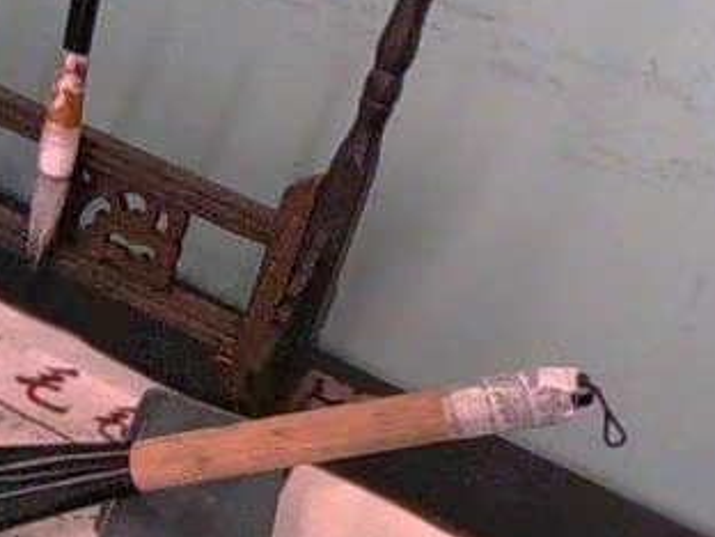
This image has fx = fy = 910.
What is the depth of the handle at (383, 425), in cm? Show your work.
Actual span ≈ 11.4 cm
Edges: (131, 471), (582, 389)
Apparent span = √((582 - 131)² + (471 - 389)²) = 458 px
Depth = focal length × actual span / apparent span = 910 × 11.4 / 458 = 22.7 cm
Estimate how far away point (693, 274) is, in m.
0.404
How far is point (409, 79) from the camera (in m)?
0.409
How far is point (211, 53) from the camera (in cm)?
43.1
